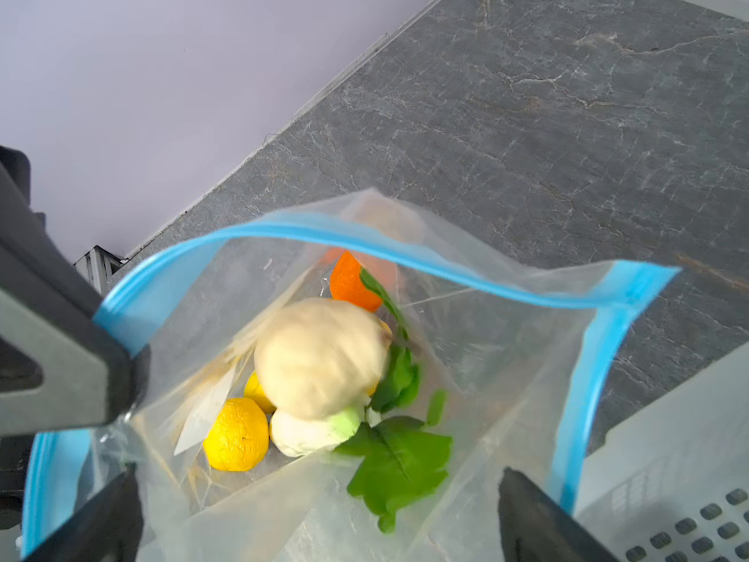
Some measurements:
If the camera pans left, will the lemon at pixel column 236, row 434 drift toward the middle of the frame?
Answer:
yes
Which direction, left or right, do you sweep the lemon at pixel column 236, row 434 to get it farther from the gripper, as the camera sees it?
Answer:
left
